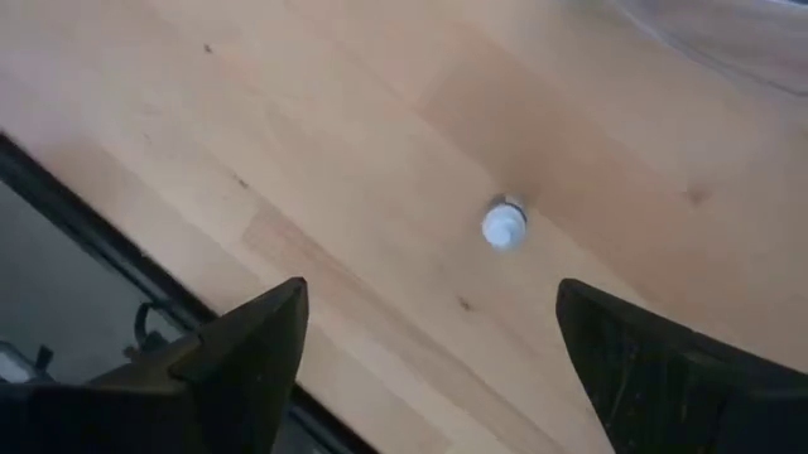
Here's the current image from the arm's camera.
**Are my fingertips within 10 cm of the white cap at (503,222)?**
yes

